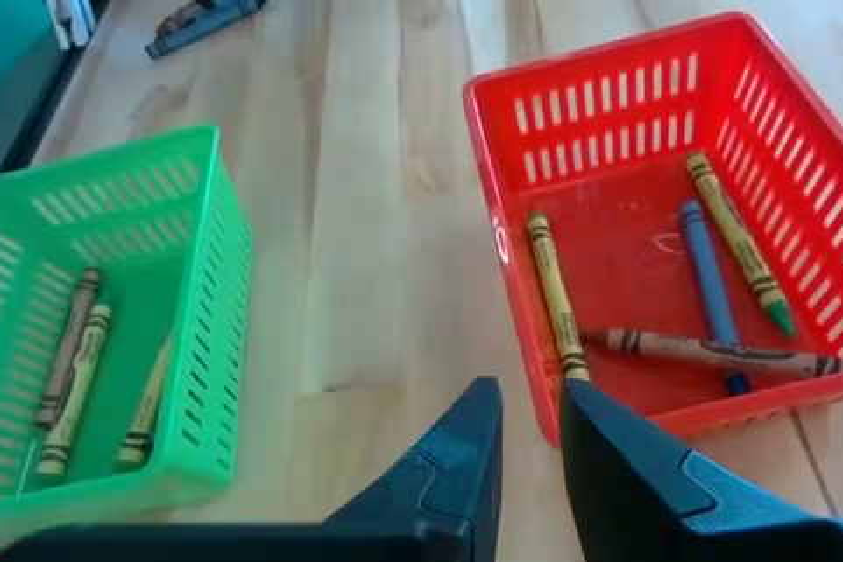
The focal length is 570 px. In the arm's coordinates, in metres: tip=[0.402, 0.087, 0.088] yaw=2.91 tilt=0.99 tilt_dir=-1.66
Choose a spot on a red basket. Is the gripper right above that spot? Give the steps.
Red basket: at (589, 119)
Where the gripper would land: (580, 532)
Error right in the picture ≈ 0.021 m
Error up in the picture ≈ 0.154 m
Picture right, in the arm's axes = (cos(yaw), sin(yaw)) = (cos(2.91), sin(2.91)) = (-0.973, 0.230)
Picture up, in the arm's axes = (-sin(yaw), cos(yaw)) = (-0.230, -0.973)
Move = error right · picture right + error up · picture up = 0.021 · (-0.973, 0.230) + 0.154 · (-0.230, -0.973) = (-0.056, -0.145) m
Goal = tip + move = (0.402, 0.087) + (-0.056, -0.145) = (0.346, -0.058) m
Length of the move = √((-0.056)² + (-0.145)²) = 0.155 m
Lined up (within 0.02 m)? 0.155 ≥ 0.02, so no
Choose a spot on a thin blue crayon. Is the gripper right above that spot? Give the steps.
Thin blue crayon: at (714, 298)
Where the gripper would land: (580, 532)
Error right in the picture ≈ 0.057 m
Error up in the picture ≈ 0.077 m
Picture right, in the arm's axes = (cos(yaw), sin(yaw)) = (cos(2.91), sin(2.91)) = (-0.973, 0.230)
Picture up, in the arm's axes = (-sin(yaw), cos(yaw)) = (-0.230, -0.973)
Move = error right · picture right + error up · picture up = 0.057 · (-0.973, 0.230) + 0.077 · (-0.230, -0.973) = (-0.073, -0.062) m
Goal = tip + move = (0.402, 0.087) + (-0.073, -0.062) = (0.329, 0.025) m
Length of the move = √((-0.073)² + (-0.062)²) = 0.096 m
Lined up (within 0.02 m)? 0.096 ≥ 0.02, so no
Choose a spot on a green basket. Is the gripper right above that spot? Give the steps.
Green basket: at (130, 210)
Where the gripper would land: (580, 532)
Error right in the picture ≈ -0.186 m
Error up in the picture ≈ 0.138 m
Picture right, in the arm's axes = (cos(yaw), sin(yaw)) = (cos(2.91), sin(2.91)) = (-0.973, 0.230)
Picture up, in the arm's axes = (-sin(yaw), cos(yaw)) = (-0.230, -0.973)
Move = error right · picture right + error up · picture up = -0.186 · (-0.973, 0.230) + 0.138 · (-0.230, -0.973) = (0.149, -0.177) m
Goal = tip + move = (0.402, 0.087) + (0.149, -0.177) = (0.551, -0.090) m
Length of the move = √(0.149² + (-0.177)²) = 0.231 m
Lined up (within 0.02 m)? 0.231 ≥ 0.02, so no
